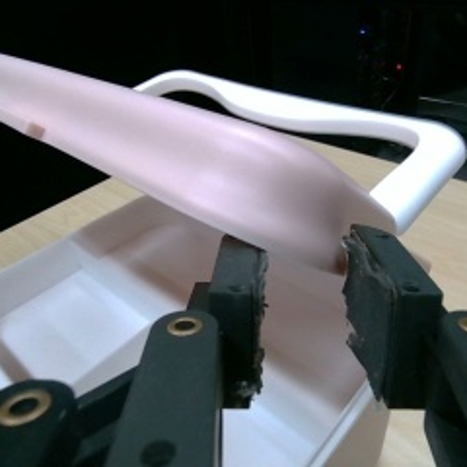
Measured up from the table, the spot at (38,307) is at 10 centimeters.
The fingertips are 22 centimeters off the table.
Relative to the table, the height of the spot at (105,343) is 9 centimeters.
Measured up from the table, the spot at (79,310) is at 10 centimeters.
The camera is 29 centimeters above the table.
